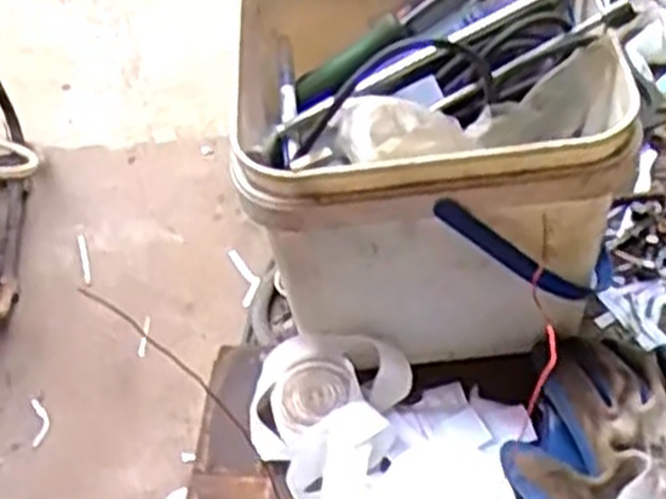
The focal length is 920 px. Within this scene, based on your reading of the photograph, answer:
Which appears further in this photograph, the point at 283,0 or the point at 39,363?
the point at 39,363

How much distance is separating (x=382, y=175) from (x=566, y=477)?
0.639 ft

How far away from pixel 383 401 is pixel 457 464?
5.5 cm

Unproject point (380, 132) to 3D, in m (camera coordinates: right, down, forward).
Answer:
(0.024, -0.059, 0.461)

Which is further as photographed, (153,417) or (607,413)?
(153,417)

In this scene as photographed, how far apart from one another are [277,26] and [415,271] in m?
0.176

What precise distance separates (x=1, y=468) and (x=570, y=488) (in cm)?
105.8

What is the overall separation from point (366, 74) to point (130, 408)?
3.372 ft

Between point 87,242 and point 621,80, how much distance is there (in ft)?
4.323

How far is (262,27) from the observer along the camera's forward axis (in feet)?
1.793

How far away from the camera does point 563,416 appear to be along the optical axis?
1.685 ft

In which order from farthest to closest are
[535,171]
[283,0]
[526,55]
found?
[283,0] > [526,55] > [535,171]

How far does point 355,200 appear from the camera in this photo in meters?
0.434

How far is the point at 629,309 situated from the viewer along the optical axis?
0.596 metres

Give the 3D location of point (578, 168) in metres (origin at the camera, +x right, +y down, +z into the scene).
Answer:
(0.117, -0.038, 0.435)

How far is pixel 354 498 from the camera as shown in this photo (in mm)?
519

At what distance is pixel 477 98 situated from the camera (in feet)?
1.655

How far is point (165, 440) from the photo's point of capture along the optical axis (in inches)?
53.53

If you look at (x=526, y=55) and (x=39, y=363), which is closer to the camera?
(x=526, y=55)

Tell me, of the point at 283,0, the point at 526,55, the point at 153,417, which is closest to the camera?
the point at 526,55

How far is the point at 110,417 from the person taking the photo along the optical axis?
1.415m

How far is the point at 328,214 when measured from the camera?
442 mm

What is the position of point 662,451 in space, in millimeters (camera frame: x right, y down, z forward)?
(178, 109, 498)
